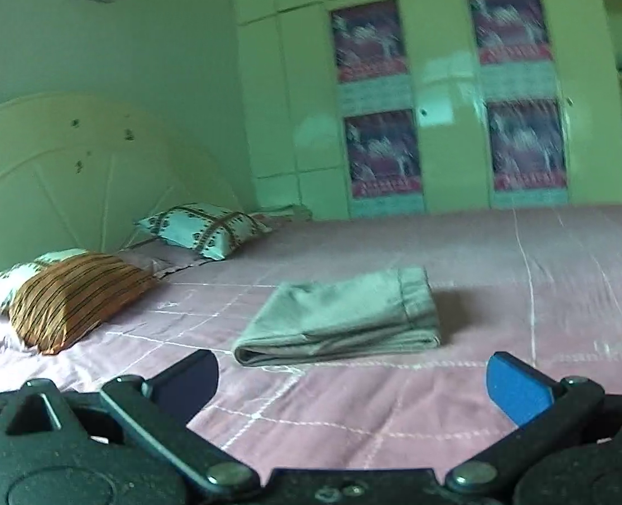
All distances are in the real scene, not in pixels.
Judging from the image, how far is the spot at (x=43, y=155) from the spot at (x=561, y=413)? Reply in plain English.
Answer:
The real-world distance between the spot at (x=43, y=155) and the spot at (x=561, y=413) is approximately 57.9 inches.
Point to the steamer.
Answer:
I don't see any steamer in this image.
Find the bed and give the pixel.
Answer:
(x=587, y=302)
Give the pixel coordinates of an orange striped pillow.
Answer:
(x=79, y=300)
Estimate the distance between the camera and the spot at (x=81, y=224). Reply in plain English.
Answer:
From the lens, the spot at (x=81, y=224) is about 50.7 inches away.
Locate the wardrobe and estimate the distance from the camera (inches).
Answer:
(x=436, y=73), 73.0 inches
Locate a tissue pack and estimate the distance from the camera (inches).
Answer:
I can't tell, because I don't see any tissue pack.
